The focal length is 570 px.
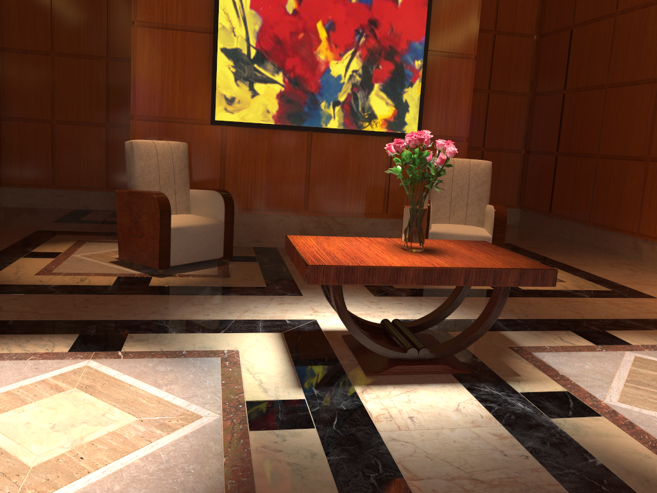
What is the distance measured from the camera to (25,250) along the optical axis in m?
4.71

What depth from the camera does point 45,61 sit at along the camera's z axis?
6.79 meters

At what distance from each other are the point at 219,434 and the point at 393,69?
4.13m

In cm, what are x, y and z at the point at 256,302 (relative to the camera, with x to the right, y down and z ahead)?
(-46, 50, 363)

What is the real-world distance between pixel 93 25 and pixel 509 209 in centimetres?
608

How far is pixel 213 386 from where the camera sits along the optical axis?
7.83ft

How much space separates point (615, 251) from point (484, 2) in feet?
12.3

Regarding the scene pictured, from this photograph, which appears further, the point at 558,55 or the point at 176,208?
the point at 558,55

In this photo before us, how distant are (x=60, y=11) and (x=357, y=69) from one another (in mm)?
3896

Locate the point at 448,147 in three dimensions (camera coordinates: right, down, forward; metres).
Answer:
(0.56, -0.36, 2.67)

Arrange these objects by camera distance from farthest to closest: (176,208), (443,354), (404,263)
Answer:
(176,208), (443,354), (404,263)

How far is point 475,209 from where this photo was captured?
5.13m

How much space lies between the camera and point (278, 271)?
4.51 meters

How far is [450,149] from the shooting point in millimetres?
2644

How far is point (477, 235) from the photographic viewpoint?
4760 mm

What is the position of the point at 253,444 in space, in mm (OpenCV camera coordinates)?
(-258, 760, 1959)

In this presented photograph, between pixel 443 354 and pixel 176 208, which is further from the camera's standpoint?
pixel 176 208

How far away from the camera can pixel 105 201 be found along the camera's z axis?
7218 millimetres

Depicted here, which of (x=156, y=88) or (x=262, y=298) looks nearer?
(x=262, y=298)

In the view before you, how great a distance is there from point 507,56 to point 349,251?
6.26 m

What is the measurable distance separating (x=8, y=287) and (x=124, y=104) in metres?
3.94

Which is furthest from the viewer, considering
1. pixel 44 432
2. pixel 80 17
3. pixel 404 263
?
pixel 80 17

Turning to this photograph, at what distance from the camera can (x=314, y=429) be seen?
209cm
